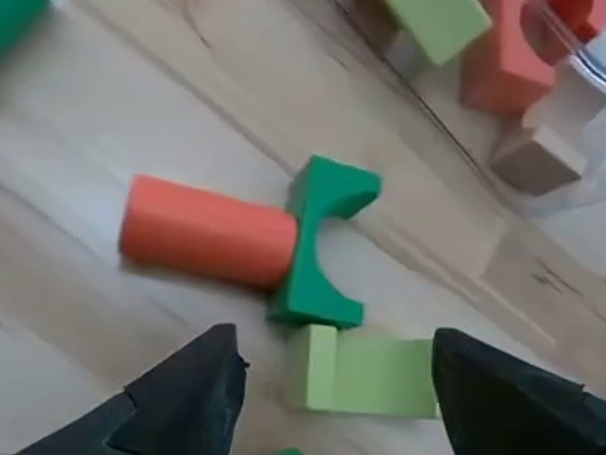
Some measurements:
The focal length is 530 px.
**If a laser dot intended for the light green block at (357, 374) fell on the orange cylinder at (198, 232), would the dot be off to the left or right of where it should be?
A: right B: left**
B

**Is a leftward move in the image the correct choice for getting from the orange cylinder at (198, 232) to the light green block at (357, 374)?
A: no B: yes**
A

